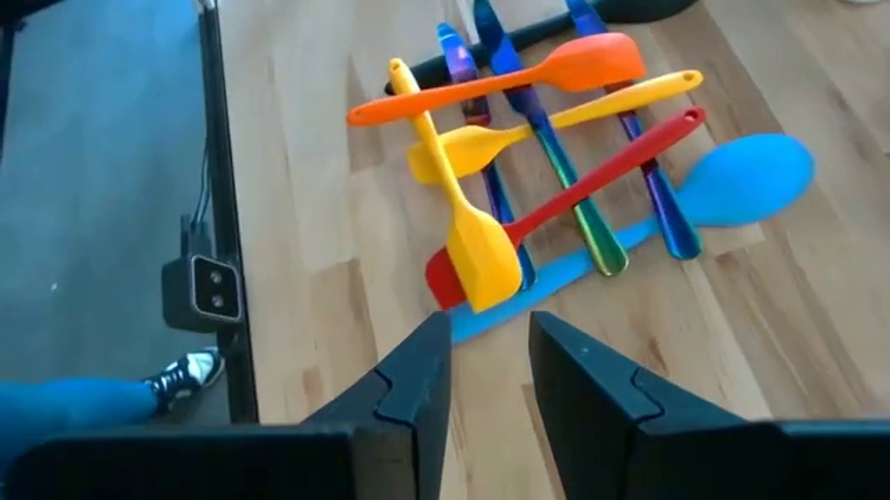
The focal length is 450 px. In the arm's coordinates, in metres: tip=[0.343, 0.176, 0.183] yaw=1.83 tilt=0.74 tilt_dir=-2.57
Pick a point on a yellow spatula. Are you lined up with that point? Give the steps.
Yellow spatula: at (474, 143)
Going straight down, the gripper lands at: (550, 375)
Offset right in the picture ≈ -0.040 m
Offset up in the picture ≈ 0.156 m
Picture right, in the arm's axes = (cos(yaw), sin(yaw)) = (cos(1.83), sin(1.83)) = (-0.256, 0.967)
Picture up, in the arm's axes = (-sin(yaw), cos(yaw)) = (-0.967, -0.256)
Move = offset right × picture right + offset up × picture up = -0.040 × (-0.256, 0.967) + 0.156 × (-0.967, -0.256) = (-0.141, -0.079) m
Target = tip + move = (0.343, 0.176) + (-0.141, -0.079) = (0.202, 0.097) m
Length of the move = √((-0.141)² + (-0.079)²) = 0.162 m
Lined up (within 0.02 m)? 0.162 ≥ 0.02, so no
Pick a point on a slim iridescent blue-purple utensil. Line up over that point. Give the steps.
Slim iridescent blue-purple utensil: at (682, 236)
Going straight down, the gripper lands at: (550, 375)
Offset right in the picture ≈ 0.086 m
Offset up in the picture ≈ 0.082 m
Picture right, in the arm's axes = (cos(yaw), sin(yaw)) = (cos(1.83), sin(1.83)) = (-0.256, 0.967)
Picture up, in the arm's axes = (-sin(yaw), cos(yaw)) = (-0.967, -0.256)
Move = offset right × picture right + offset up × picture up = 0.086 × (-0.256, 0.967) + 0.082 × (-0.967, -0.256) = (-0.101, 0.062) m
Target = tip + move = (0.343, 0.176) + (-0.101, 0.062) = (0.242, 0.238) m
Length of the move = √((-0.101)² + 0.062²) = 0.119 m
Lined up to begin with (within 0.02 m)? 0.119 ≥ 0.02, so no
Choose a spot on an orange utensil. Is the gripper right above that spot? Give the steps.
Orange utensil: at (594, 61)
Going straight down, the gripper lands at: (550, 375)
Offset right in the picture ≈ 0.045 m
Offset up in the picture ≈ 0.204 m
Picture right, in the arm's axes = (cos(yaw), sin(yaw)) = (cos(1.83), sin(1.83)) = (-0.256, 0.967)
Picture up, in the arm's axes = (-sin(yaw), cos(yaw)) = (-0.967, -0.256)
Move = offset right × picture right + offset up × picture up = 0.045 × (-0.256, 0.967) + 0.204 × (-0.967, -0.256) = (-0.209, -0.009) m
Target = tip + move = (0.343, 0.176) + (-0.209, -0.009) = (0.134, 0.167) m
Length of the move = √((-0.209)² + (-0.009)²) = 0.209 m
Lined up (within 0.02 m)? 0.209 ≥ 0.02, so no
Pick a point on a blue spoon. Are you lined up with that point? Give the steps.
Blue spoon: at (748, 178)
Going straight down, the gripper lands at: (550, 375)
Offset right in the picture ≈ 0.134 m
Offset up in the picture ≈ 0.122 m
Picture right, in the arm's axes = (cos(yaw), sin(yaw)) = (cos(1.83), sin(1.83)) = (-0.256, 0.967)
Picture up, in the arm's axes = (-sin(yaw), cos(yaw)) = (-0.967, -0.256)
Move = offset right × picture right + offset up × picture up = 0.134 × (-0.256, 0.967) + 0.122 × (-0.967, -0.256) = (-0.152, 0.098) m
Target = tip + move = (0.343, 0.176) + (-0.152, 0.098) = (0.191, 0.274) m
Length of the move = √((-0.152)² + 0.098²) = 0.181 m
Lined up (within 0.02 m)? 0.181 ≥ 0.02, so no
